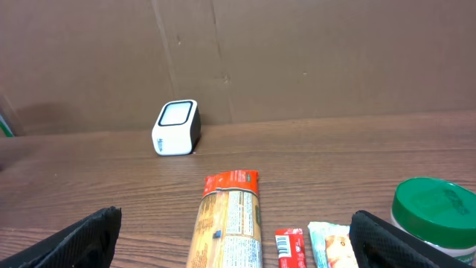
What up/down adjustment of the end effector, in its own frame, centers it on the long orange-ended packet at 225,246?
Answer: 15.1 cm down
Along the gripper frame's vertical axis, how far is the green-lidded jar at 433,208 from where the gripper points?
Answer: 7.6 cm down
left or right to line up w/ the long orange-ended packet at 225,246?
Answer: left
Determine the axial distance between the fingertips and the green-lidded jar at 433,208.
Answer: 9.3 cm
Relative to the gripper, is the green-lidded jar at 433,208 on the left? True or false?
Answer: false
